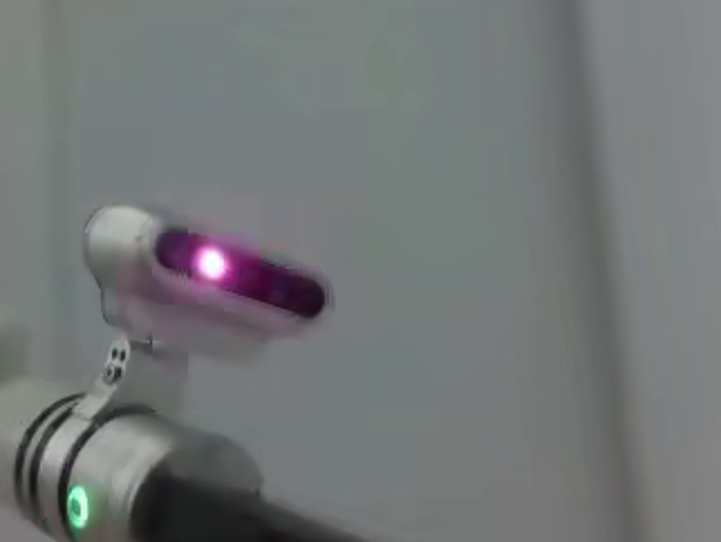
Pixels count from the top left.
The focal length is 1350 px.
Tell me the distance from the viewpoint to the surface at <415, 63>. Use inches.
Roughly 36.2 inches from the viewpoint.
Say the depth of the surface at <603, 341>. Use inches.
Maybe 35.6 inches.
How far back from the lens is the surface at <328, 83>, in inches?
The surface at <328, 83> sits about 35.6 inches away.
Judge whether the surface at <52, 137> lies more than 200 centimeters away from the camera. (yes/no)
No.
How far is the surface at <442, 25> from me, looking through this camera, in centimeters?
Looks like 92.5 centimeters.
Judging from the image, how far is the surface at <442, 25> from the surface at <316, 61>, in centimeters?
9.1 centimeters
